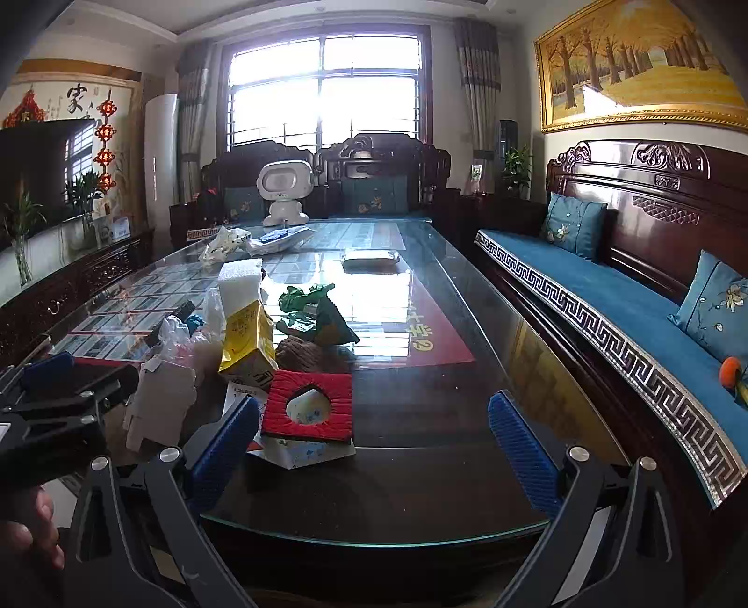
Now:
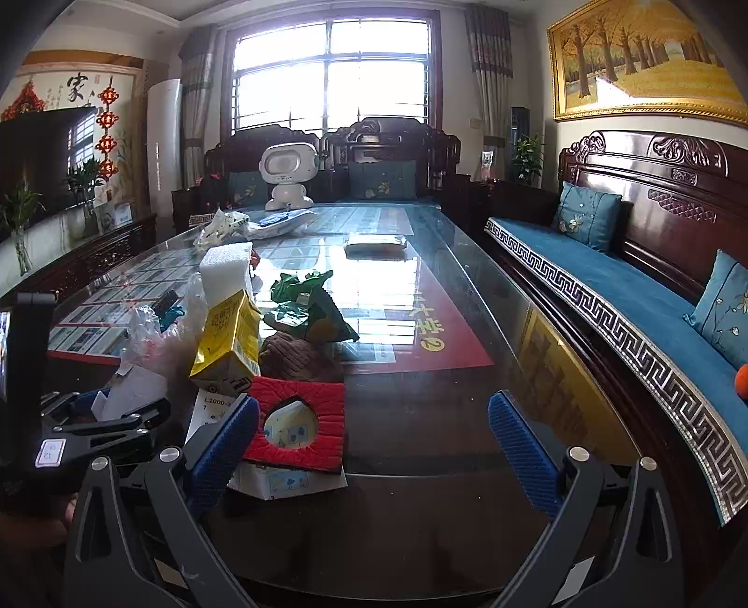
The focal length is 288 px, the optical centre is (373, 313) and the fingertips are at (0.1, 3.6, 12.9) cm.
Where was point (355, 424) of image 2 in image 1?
[360, 407]
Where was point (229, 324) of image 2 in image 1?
[250, 329]
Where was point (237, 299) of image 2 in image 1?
[254, 308]
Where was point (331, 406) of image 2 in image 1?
[341, 391]
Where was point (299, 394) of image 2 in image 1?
[314, 383]
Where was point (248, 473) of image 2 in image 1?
[274, 446]
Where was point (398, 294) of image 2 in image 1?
[394, 307]
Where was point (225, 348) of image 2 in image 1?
[250, 348]
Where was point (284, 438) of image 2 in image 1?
[302, 419]
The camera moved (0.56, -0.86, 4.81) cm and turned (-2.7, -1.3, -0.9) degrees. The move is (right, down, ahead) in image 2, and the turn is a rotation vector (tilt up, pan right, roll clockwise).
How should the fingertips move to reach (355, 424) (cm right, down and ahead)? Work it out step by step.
Match in image 1: (360, 407)
Lens distortion: small
With the camera's turn undone = (360, 407) rotated by (2.7, 1.3, 0.9) degrees = (365, 392)
Parallax in y = 392 - 424 = -32 px
Pixels from centre = 392 - 313 = 79 px
Depth = (focal length × move down - pixels from centre × move ahead) / parallax = (288 × (-0.86) - 79 × 4.81) / (-32) = (-247.68 - 379.99) / (-32) = -627.67 / (-32) = 19.6 cm
Right of the camera ≈ -1.3 cm
Down from the camera ≈ 7.9 cm
From the fingertips = (right, down, depth) - fingertips = (-1.3, 7.9, 19.6) - (0.1, 3.6, 12.9) = (-1.4, 4.3, 6.7) cm
Is that point where the fingertips would close? no
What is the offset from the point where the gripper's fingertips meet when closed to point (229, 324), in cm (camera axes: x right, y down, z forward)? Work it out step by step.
Match in image 1: (250, 329)
Lens distortion: too large to triangulate
Estimated depth ≈ 22.0 cm
Right of the camera ≈ -12.0 cm
Down from the camera ≈ 0.9 cm
From the fingertips = (right, down, depth) - fingertips = (-12.0, 0.9, 22.0) - (0.1, 3.6, 12.9) = (-12.1, -2.7, 9.1) cm
Is that point where the fingertips would close? no
